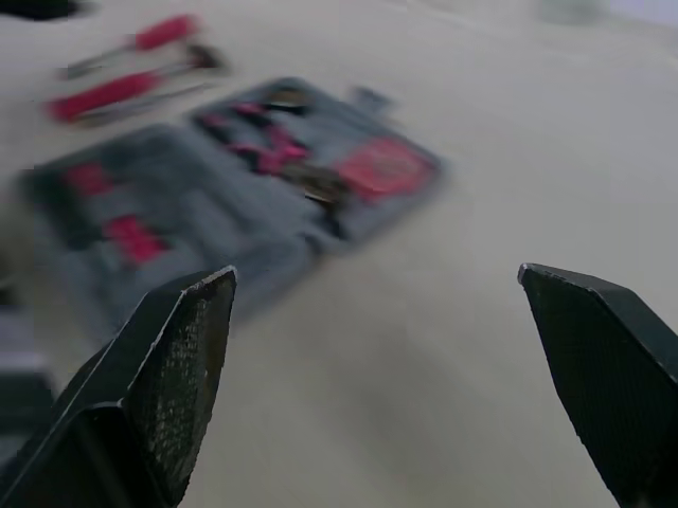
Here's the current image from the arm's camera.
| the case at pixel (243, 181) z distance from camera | 0.292 m. |
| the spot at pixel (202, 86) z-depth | 0.411 m. |
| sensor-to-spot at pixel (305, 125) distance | 0.344 m. |
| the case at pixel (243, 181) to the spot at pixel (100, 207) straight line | 0.097 m. |
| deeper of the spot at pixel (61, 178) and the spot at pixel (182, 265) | The spot at pixel (61, 178). |
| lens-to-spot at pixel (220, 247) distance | 0.255 m. |
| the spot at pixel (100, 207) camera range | 0.276 m. |
